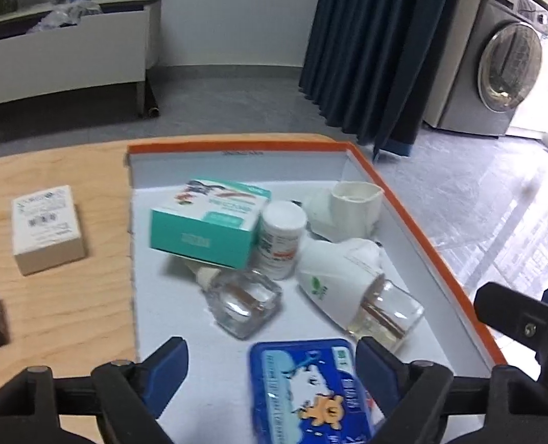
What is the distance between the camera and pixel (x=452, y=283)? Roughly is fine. 0.3 metres
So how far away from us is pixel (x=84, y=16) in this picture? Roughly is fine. 0.9 metres
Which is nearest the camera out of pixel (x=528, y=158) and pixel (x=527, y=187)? pixel (x=527, y=187)
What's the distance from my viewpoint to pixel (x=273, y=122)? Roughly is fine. 1.4 metres
